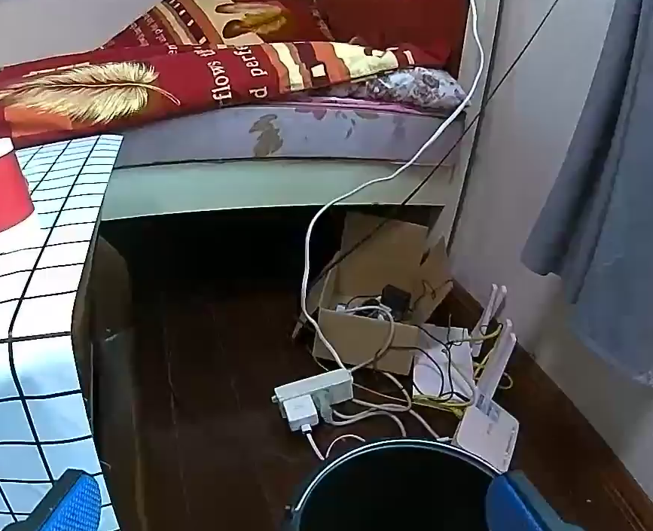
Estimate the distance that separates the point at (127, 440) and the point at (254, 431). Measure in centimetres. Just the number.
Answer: 22.7
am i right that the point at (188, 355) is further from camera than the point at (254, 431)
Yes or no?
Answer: Yes.
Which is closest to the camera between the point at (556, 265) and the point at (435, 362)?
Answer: point at (556, 265)
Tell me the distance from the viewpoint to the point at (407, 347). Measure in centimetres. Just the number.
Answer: 86.7
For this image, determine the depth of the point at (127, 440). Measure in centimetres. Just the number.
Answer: 56.0
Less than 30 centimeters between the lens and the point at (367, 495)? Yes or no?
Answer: No.
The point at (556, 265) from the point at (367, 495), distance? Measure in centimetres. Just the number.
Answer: 43.3
